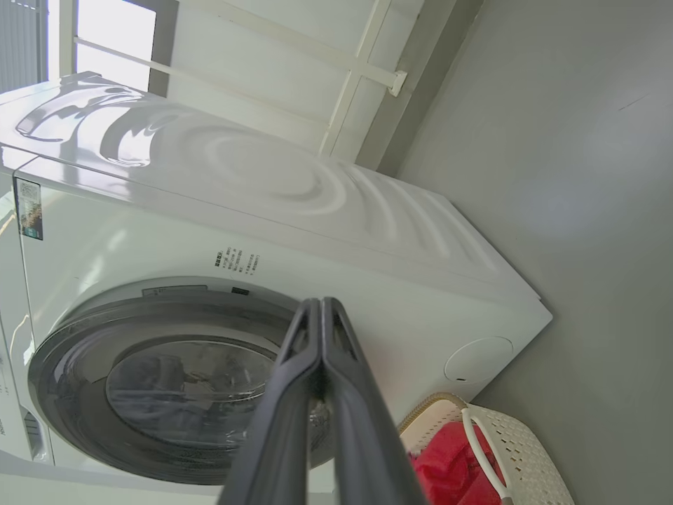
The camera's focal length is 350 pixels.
depth at the spot at column 80, row 30: 45.3 inches
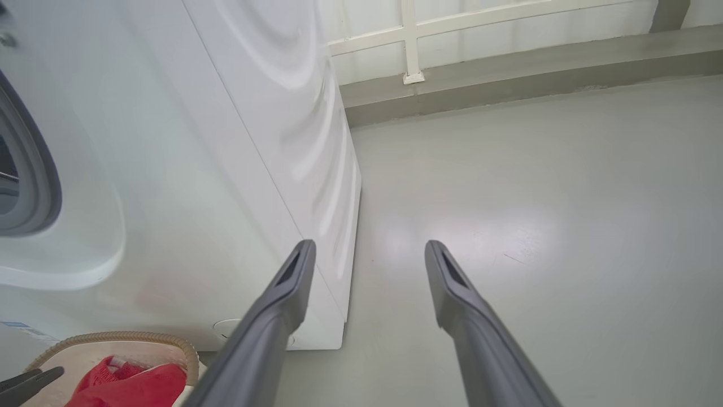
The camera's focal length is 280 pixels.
depth at the spot at column 401, row 276: 21.9 inches
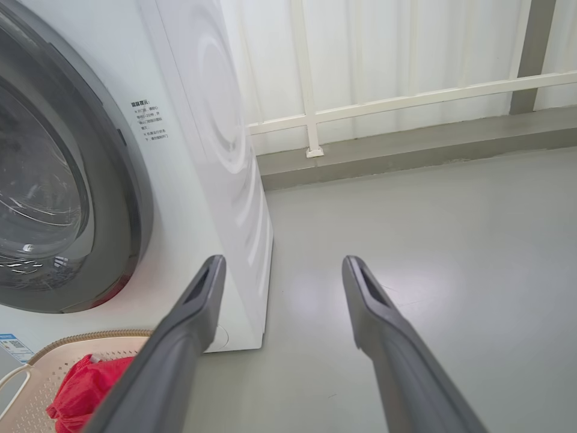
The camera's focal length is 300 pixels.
depth at the spot at column 133, row 103: 14.7 inches
